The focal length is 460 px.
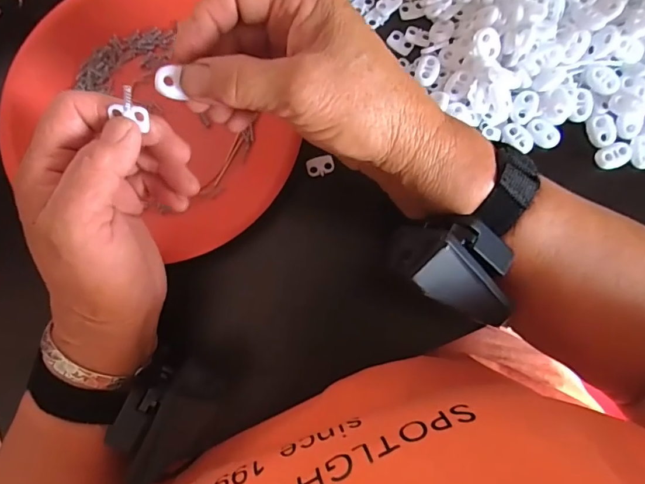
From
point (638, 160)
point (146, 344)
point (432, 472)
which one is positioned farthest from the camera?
point (638, 160)

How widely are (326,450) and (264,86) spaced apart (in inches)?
6.36

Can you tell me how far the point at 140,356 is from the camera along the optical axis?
0.766 feet

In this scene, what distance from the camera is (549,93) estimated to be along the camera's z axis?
1.029 ft

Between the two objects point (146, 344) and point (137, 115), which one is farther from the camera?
point (146, 344)

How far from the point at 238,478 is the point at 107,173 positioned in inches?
5.78

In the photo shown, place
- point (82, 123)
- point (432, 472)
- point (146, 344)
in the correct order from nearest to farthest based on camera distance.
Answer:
point (432, 472)
point (82, 123)
point (146, 344)

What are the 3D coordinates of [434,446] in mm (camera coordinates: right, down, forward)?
(44, 81, 186)

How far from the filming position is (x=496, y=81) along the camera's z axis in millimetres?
312

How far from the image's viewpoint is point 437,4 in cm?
32.2

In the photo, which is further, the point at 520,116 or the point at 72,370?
the point at 520,116

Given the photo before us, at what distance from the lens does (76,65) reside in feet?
1.03

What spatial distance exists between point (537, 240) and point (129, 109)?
20.5 cm

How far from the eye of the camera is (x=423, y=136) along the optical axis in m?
0.22

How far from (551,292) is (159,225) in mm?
235

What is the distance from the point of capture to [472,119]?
0.32 metres

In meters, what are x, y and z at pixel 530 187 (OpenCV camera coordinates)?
(0.099, -0.026, 0.231)

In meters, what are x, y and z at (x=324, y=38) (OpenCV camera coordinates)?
(0.000, -0.089, 0.203)

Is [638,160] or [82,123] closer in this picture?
[82,123]

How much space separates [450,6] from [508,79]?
6.5 cm

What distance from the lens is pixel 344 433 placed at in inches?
8.35

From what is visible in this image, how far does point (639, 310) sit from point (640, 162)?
5.03 inches

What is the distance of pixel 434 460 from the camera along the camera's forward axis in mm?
181
